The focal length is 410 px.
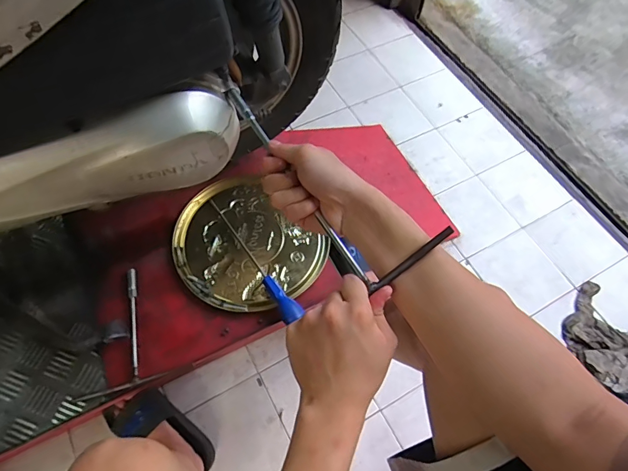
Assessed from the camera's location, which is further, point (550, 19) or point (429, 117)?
point (550, 19)

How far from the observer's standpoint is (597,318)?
1005 mm

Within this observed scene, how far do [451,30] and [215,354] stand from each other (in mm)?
1555

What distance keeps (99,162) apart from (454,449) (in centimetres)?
45.3

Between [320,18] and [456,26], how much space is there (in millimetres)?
1330

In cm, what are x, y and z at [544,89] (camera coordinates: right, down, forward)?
(82.5, -52.2, 146.0)

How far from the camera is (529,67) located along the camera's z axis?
151.7 centimetres

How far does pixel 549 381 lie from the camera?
308 mm

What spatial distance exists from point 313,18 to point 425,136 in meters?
0.783

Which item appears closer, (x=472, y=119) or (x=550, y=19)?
(x=472, y=119)

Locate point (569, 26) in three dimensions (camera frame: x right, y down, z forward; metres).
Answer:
(1.057, -0.865, 1.689)

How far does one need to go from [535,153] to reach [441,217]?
41.4 centimetres

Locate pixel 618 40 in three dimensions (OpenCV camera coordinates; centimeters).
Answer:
(124.8, -80.0, 167.1)

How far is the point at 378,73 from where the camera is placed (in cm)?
138.9

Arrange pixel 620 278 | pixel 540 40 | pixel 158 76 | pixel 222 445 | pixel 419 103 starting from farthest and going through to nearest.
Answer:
1. pixel 540 40
2. pixel 419 103
3. pixel 620 278
4. pixel 222 445
5. pixel 158 76

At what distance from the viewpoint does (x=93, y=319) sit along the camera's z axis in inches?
24.91

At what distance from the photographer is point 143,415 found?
2.592ft

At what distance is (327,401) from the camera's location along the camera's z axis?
33.7 centimetres

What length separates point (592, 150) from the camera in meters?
1.365

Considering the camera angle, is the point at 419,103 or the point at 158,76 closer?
the point at 158,76

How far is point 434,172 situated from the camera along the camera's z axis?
3.928 ft

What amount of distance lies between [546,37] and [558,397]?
1776 millimetres

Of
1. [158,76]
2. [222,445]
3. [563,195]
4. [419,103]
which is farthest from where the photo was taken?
[419,103]
